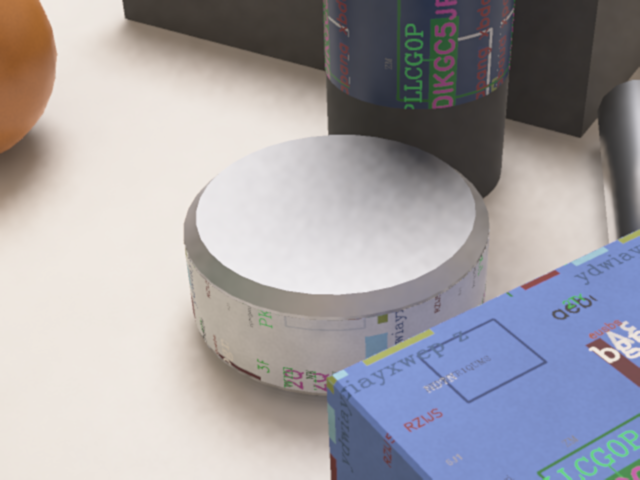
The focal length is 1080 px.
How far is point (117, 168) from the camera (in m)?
0.385
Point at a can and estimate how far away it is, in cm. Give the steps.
Pixel: (330, 255)
Edge pixels: (198, 327), (459, 173)
Span in the image = √((459 - 198)² + (327 - 173)²) = 303 px
Real span ≈ 8.6 cm
Distance = focal length · real span / span in the image = 1080 · 8.6 / 303 = 30.7 cm
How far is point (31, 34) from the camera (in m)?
0.363
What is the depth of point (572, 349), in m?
0.195
